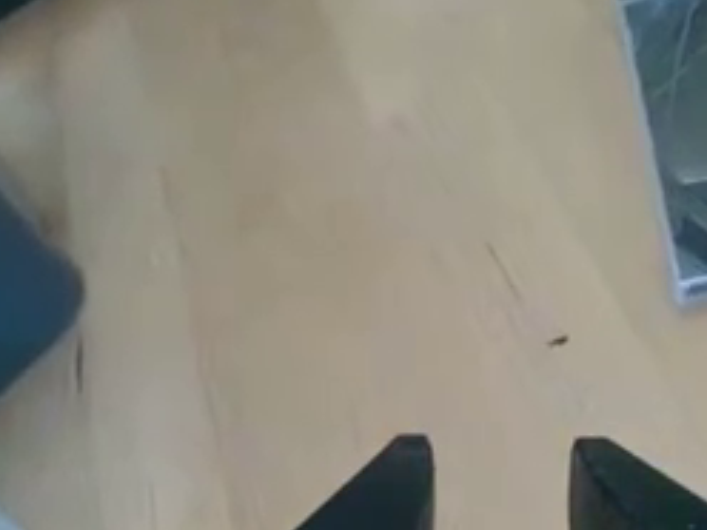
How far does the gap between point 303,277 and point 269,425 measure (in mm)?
58

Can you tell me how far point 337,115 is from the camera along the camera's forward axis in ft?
1.249

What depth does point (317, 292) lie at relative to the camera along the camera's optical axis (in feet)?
1.087

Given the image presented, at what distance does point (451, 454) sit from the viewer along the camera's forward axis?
271 mm

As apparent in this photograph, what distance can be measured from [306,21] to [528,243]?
0.176 metres

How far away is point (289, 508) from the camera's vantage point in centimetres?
28.6

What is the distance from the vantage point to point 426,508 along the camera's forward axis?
89mm

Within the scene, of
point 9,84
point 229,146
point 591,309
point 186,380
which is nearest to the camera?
point 591,309

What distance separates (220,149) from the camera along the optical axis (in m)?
0.400

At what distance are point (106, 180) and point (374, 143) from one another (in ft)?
0.434

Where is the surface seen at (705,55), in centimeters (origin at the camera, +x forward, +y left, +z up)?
(30.9, -11.8, 7.0)

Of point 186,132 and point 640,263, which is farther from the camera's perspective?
point 186,132

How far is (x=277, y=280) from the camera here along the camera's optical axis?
1.124 feet

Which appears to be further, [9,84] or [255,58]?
[9,84]

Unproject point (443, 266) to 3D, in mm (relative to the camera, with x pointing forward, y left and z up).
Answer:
(313, -31, -1)

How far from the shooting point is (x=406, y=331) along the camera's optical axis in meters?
0.304

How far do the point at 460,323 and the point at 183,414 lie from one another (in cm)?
10.4

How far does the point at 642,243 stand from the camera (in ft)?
0.932

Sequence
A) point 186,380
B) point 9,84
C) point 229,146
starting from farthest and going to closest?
point 9,84 > point 229,146 > point 186,380

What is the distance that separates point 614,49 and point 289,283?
0.473 feet

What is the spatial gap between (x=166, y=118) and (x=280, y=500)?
20.8 cm

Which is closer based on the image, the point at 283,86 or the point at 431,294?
the point at 431,294

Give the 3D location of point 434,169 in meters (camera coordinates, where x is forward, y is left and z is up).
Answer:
(0.340, -0.030, 0.034)
